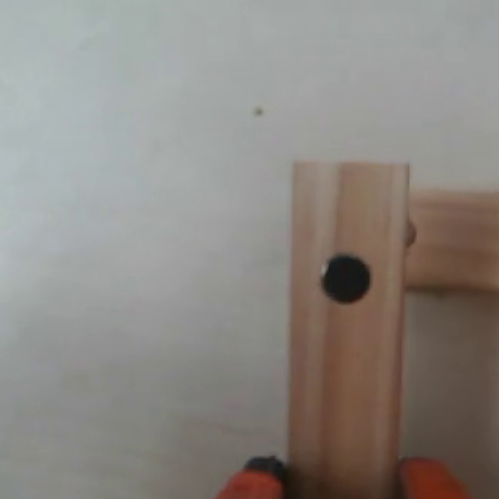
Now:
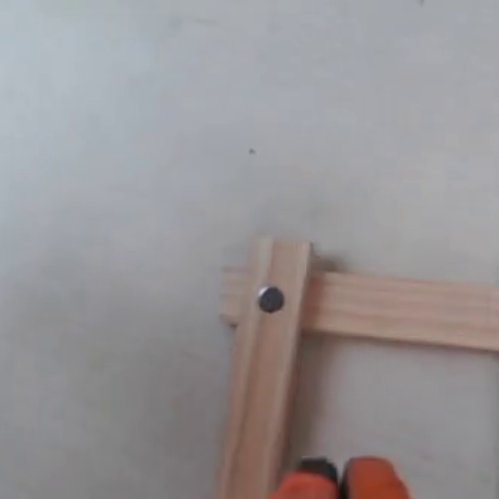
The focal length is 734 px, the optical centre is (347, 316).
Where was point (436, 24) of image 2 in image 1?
out of view
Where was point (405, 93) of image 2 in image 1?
out of view
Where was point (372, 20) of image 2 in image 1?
out of view
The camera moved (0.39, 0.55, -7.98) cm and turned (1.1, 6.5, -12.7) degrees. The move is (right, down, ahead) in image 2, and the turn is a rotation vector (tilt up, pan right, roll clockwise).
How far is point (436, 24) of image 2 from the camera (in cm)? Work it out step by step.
Same point in image 1: out of view, so can't triangulate
Depth by eye ≈ 21.9 cm
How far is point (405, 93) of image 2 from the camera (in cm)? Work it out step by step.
Same point in image 1: out of view, so can't triangulate
Depth by eye ≈ 21.9 cm
